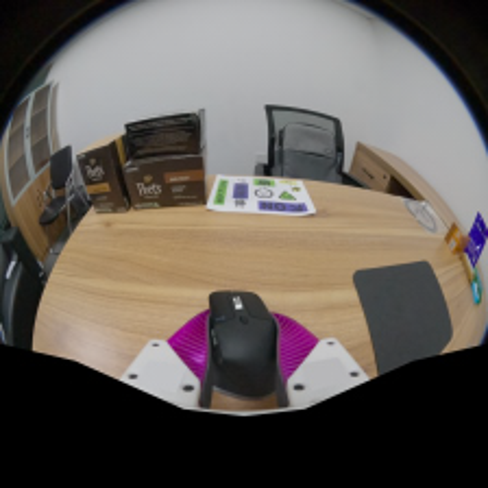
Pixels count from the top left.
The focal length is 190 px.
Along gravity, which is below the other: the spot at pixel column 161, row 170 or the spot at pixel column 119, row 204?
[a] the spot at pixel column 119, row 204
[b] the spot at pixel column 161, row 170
[a] the spot at pixel column 119, row 204
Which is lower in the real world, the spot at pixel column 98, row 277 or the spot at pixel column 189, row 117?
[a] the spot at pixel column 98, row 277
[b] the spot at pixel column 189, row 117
[a] the spot at pixel column 98, row 277
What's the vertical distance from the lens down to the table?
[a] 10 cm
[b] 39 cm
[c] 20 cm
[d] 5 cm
[c] 20 cm
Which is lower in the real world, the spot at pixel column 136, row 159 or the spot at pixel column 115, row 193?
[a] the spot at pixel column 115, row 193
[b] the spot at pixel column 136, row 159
[a] the spot at pixel column 115, row 193
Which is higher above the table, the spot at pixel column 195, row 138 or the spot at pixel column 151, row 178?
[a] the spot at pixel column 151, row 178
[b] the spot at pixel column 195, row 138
[b] the spot at pixel column 195, row 138
